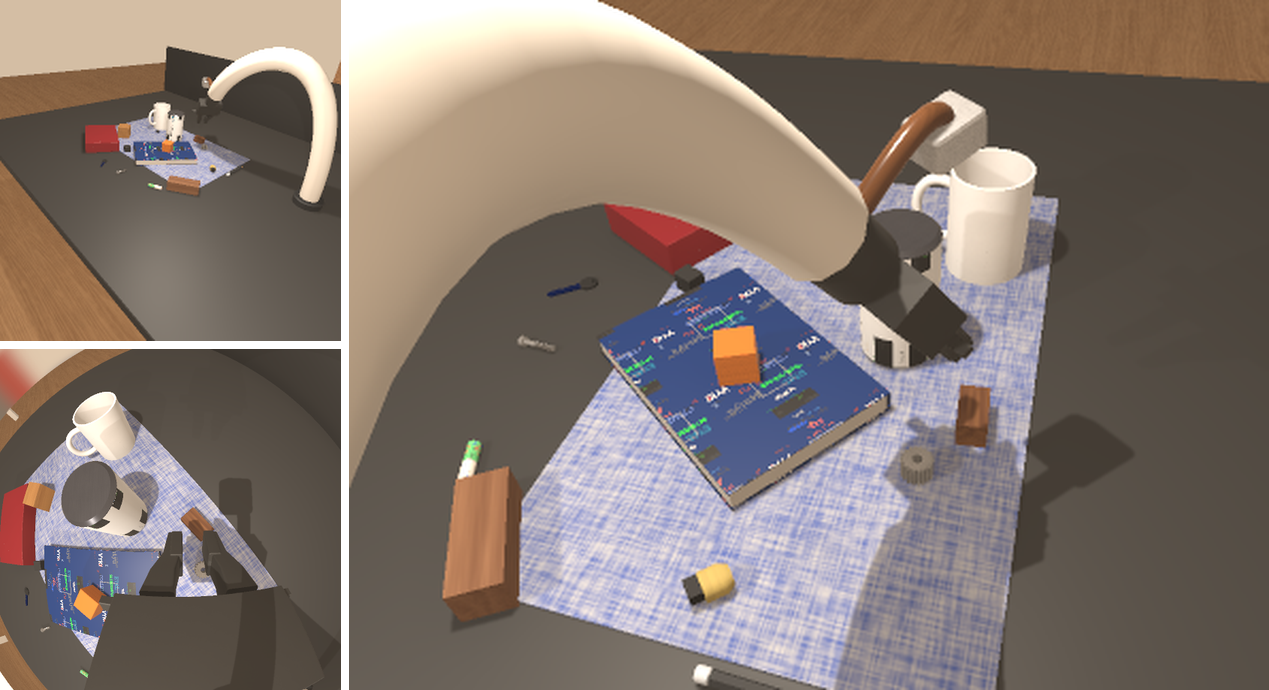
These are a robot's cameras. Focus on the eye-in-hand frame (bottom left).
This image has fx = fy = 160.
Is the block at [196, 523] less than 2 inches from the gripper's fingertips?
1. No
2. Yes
1
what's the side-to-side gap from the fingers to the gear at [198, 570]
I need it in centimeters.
1.6 centimeters to the right
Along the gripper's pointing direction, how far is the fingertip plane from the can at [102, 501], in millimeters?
7 millimeters
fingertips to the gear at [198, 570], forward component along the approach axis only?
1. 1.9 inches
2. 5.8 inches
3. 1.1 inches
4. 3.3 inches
1
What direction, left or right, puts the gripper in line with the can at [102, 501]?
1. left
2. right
1
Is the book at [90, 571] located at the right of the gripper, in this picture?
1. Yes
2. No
2
